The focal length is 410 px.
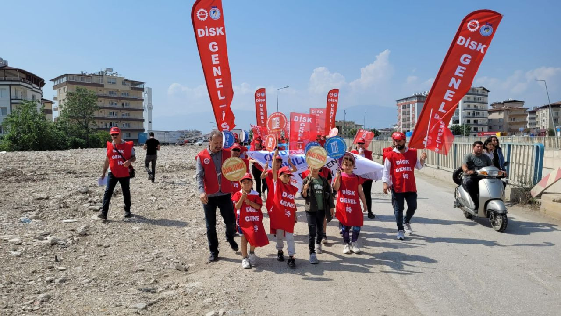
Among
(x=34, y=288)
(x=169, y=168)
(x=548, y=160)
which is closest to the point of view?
(x=34, y=288)

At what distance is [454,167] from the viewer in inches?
671

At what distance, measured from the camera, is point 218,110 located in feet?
26.7

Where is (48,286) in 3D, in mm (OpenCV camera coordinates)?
(-2913, 1609, 5148)

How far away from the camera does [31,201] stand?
1125cm

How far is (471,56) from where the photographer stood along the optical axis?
7.91 m

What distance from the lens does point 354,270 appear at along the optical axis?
552cm

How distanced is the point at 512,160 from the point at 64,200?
1280cm

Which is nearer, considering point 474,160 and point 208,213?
point 208,213

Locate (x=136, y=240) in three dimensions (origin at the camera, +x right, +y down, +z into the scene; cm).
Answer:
(-266, 152, 759)

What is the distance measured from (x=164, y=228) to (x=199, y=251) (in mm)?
2015

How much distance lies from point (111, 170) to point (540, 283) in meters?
7.90

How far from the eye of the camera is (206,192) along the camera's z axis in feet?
19.7

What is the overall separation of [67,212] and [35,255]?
11.6 ft

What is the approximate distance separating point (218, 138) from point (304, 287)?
2434 mm

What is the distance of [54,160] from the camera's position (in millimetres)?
24312

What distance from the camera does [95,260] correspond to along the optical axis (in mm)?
6344

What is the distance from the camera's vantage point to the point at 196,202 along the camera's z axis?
11.6 m

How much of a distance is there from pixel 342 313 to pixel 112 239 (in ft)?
16.5

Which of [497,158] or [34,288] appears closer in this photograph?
[34,288]

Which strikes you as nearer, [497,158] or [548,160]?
[497,158]

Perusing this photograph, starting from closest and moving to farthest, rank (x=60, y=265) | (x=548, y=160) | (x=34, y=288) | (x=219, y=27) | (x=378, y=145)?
(x=34, y=288)
(x=60, y=265)
(x=219, y=27)
(x=548, y=160)
(x=378, y=145)

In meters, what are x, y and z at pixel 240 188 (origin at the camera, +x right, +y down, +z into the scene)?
(-0.68, 0.53, 7.00)
